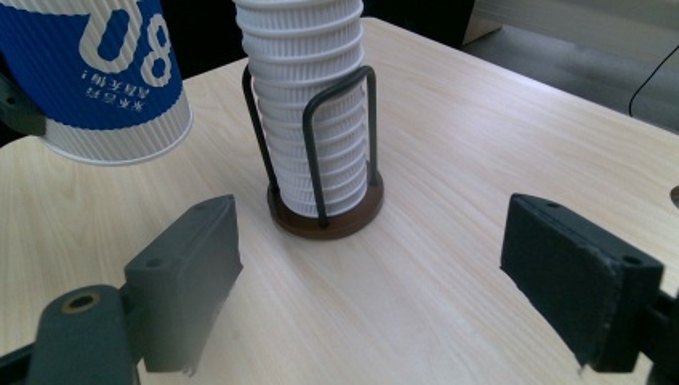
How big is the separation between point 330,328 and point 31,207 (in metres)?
0.337

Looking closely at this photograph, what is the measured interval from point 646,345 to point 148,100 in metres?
0.192

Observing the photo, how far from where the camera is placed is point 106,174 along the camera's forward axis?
1.253 feet

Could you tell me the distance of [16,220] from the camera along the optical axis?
0.341 metres

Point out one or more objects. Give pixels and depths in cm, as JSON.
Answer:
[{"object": "held cup", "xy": [103, 72], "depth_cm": 14.4}]

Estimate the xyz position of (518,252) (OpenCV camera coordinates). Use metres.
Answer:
(0.047, 0.016, 0.091)

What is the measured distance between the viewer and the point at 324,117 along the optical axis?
0.229m

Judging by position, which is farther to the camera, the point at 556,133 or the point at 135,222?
the point at 556,133

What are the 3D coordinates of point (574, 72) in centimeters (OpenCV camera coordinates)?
(112.5, -56.8, 165.1)

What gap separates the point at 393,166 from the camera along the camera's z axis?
353mm

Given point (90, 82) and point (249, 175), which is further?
point (249, 175)

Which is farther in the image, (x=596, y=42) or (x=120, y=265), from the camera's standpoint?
(x=596, y=42)

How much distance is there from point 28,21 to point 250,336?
20.4 cm

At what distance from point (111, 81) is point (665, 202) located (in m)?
0.408

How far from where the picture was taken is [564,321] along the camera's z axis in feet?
0.252

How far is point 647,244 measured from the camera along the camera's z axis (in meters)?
0.268

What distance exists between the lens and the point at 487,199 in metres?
0.311

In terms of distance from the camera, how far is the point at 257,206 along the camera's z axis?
1.076 ft
